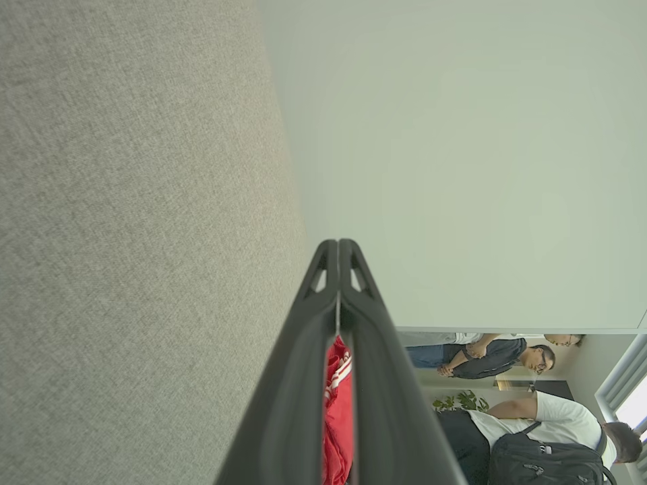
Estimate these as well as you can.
Operator: Out of the surface at [203, 298] and the surface at [281, 283], which is closer in?
Robot: the surface at [203, 298]
Operator: I'd like the distance from the camera to the surface at [36, 299]. A rough figure will do.
Robot: approximately 125 millimeters
Operator: Along the camera's viewing axis, how much farther is the surface at [173, 182] than the surface at [127, 104]? A rough figure will do.
Robot: approximately 31 millimeters
Operator: Depth of the surface at [98, 356] from the viewer? A rough figure will do.
Robot: approximately 150 millimeters
Operator: Please report the distance between the lens and the surface at [317, 203]. A rough figure will do.
Robot: approximately 812 millimeters
